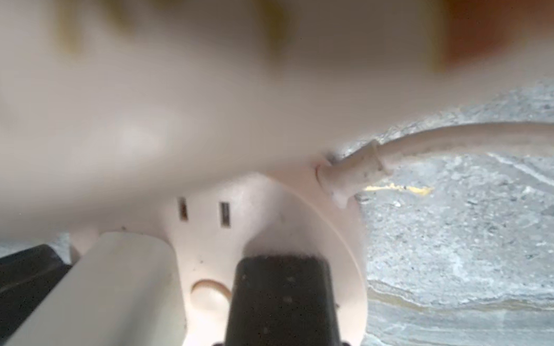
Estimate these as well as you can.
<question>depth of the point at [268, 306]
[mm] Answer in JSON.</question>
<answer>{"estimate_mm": 83}</answer>
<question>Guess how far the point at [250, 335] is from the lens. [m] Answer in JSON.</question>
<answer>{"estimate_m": 0.076}</answer>
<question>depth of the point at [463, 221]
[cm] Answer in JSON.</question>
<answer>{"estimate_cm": 13.4}</answer>
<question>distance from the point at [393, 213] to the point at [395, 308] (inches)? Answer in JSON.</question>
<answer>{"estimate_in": 2.1}</answer>
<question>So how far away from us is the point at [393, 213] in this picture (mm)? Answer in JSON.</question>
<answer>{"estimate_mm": 135}</answer>
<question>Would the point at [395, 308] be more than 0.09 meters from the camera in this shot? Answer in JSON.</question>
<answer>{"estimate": true}</answer>
